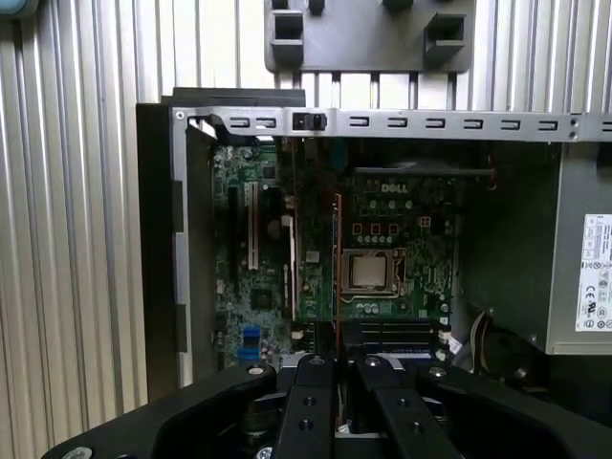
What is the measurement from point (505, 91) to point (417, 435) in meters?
0.398

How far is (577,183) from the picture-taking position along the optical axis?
9.38 inches

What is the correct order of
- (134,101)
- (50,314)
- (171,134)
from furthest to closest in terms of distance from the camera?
(50,314)
(134,101)
(171,134)

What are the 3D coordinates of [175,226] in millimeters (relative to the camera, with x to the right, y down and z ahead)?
(-80, -5, 229)

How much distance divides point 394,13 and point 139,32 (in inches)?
9.95

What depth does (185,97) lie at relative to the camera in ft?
0.820

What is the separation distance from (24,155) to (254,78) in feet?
0.822

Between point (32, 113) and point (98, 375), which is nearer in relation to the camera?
point (32, 113)

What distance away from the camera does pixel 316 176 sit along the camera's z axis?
37.9cm

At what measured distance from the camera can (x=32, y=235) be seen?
1.294 feet

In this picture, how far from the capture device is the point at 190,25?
0.371m

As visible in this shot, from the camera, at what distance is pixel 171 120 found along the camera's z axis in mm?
222

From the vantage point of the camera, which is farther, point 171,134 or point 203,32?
point 203,32

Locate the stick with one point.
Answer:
(338,277)

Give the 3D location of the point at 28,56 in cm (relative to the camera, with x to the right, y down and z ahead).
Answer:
(-27.7, -17.6, 37.3)

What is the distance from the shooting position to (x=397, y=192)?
38.1 centimetres

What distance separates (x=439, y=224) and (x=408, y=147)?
169mm

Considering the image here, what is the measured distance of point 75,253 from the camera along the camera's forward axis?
0.396 m
